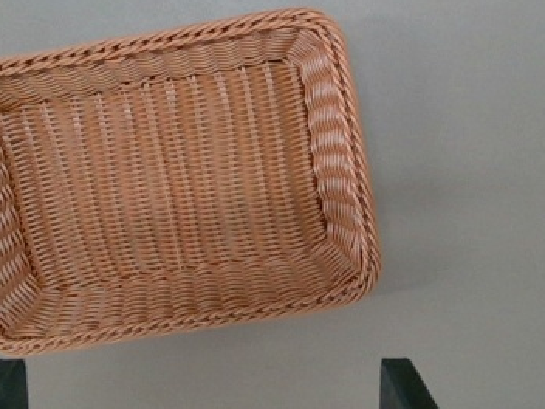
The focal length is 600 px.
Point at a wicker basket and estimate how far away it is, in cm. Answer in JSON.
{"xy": [347, 171], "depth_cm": 48.7}
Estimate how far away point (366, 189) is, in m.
0.48
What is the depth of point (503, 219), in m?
0.55
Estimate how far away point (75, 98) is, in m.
0.54
